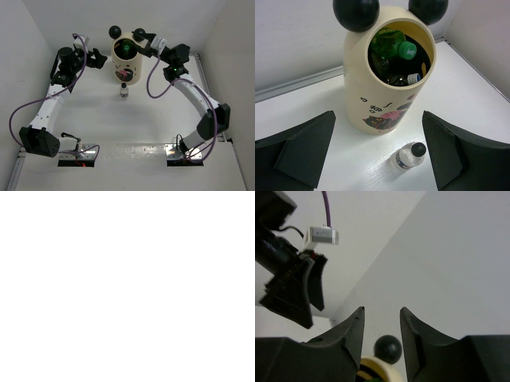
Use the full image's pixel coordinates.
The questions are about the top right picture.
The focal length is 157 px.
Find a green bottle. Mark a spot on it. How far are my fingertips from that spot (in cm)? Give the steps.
Where the fingertips would meet: pixel (376, 115), depth ≈ 14.9 cm
Green bottle: pixel (388, 41), depth ≈ 30.5 cm
Ahead = object depth - fingertip depth = 30.5 - 14.9 = 15.6 cm
Right of the fingertips ≈ 1.6 cm
Down from the fingertips ≈ -12.4 cm
Distance = sqrt(ahead^2 + right^2 + down^2) = sqrt(15.6^2 + 1.6^2 + (-12.4)^2) = 20.0 cm
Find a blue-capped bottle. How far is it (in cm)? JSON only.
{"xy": [414, 78], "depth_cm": 35.2}
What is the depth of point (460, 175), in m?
0.077
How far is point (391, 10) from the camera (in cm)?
28.1
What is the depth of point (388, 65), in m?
0.378
